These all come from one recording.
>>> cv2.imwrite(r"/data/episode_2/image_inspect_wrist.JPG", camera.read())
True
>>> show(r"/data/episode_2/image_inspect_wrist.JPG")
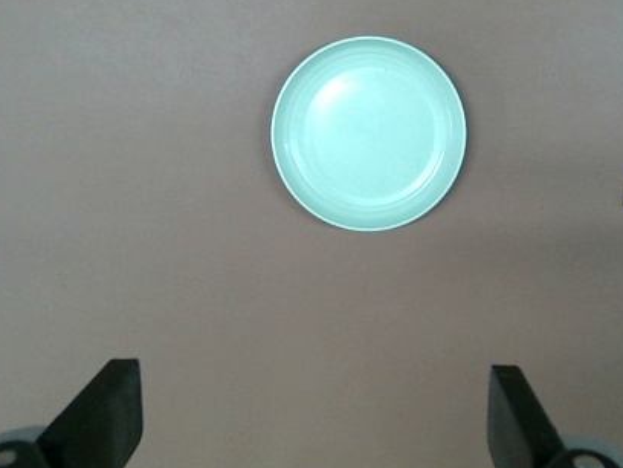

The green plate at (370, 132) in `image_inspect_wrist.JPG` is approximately 20.1cm in width.
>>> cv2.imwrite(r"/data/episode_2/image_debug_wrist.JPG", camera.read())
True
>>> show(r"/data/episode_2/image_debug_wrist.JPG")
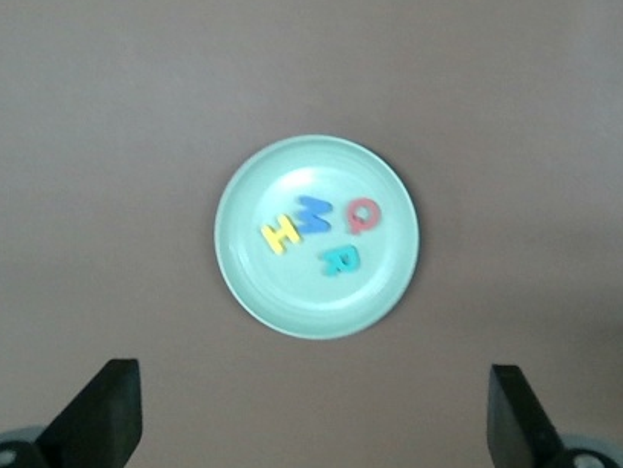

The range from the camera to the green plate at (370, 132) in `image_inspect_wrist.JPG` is 62.4cm.
